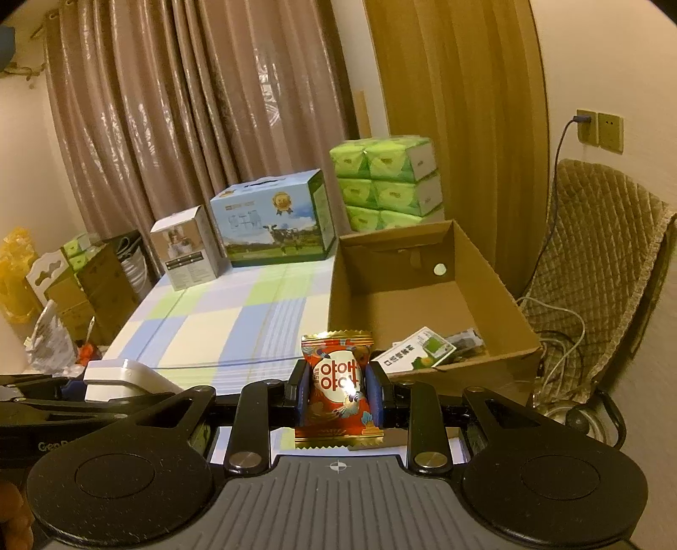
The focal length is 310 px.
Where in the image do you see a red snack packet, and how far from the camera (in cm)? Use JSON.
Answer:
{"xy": [336, 387], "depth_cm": 13.3}

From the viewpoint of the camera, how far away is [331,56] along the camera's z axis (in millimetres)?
1212

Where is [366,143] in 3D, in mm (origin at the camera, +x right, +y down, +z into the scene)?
(69, -355, 690)

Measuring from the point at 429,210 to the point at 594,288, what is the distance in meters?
0.459

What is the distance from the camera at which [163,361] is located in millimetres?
559

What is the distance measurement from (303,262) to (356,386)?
2.191 ft

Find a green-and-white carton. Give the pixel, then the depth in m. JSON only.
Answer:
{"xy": [418, 351], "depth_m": 0.377}

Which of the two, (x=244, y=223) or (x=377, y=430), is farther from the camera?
(x=244, y=223)

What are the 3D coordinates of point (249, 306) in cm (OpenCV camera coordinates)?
(-18.9, 2.8, 66.6)

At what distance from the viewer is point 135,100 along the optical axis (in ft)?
4.020

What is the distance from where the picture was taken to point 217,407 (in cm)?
8.5

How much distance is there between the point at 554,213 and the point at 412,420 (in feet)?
2.959

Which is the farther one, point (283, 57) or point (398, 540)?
point (283, 57)

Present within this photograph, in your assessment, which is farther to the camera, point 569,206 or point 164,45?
point 164,45

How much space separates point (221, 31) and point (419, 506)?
1820 mm

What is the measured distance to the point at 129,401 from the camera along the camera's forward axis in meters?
0.144

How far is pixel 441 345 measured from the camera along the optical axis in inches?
15.29

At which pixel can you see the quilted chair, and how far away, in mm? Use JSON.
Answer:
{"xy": [600, 270], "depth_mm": 556}

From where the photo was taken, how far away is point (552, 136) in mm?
694

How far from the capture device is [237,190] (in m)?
0.757
